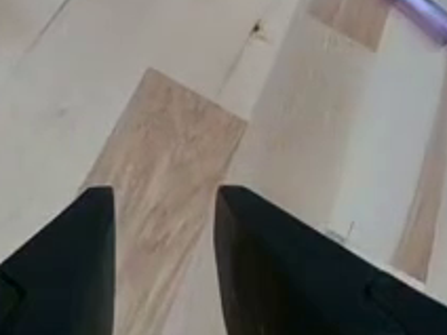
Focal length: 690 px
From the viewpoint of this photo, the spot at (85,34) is 26.8 centimeters away.
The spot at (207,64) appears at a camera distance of 28.7 centimeters.
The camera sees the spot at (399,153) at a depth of 31.0 centimeters.
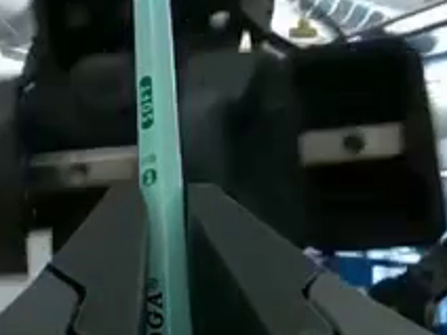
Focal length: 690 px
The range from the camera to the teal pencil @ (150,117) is 10.6 centimeters.
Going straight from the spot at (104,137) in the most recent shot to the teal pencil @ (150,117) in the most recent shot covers 11.1 centimeters.
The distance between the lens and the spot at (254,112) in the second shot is 19.7 centimeters.
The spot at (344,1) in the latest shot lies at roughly 372.6 centimeters from the camera.
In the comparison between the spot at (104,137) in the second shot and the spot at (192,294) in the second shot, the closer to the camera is the spot at (192,294) in the second shot.
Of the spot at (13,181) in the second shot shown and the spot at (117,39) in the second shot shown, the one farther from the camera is the spot at (117,39) in the second shot shown.
